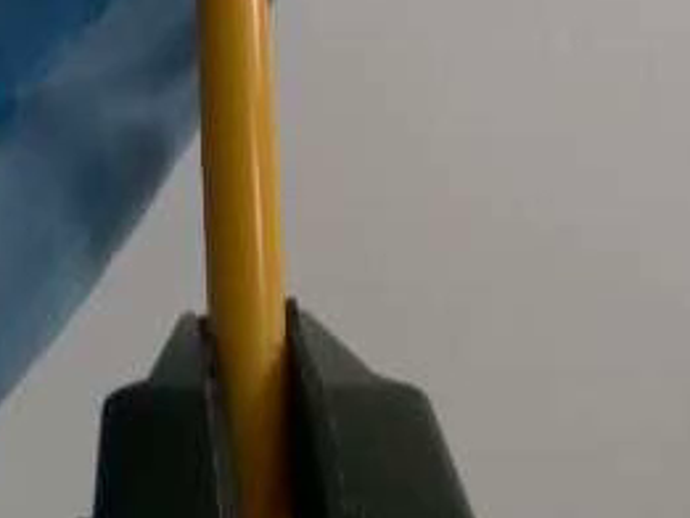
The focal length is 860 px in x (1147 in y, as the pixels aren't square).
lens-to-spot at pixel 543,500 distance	0.688 m.
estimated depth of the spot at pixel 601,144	0.730 m.
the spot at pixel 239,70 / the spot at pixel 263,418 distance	0.038 m.
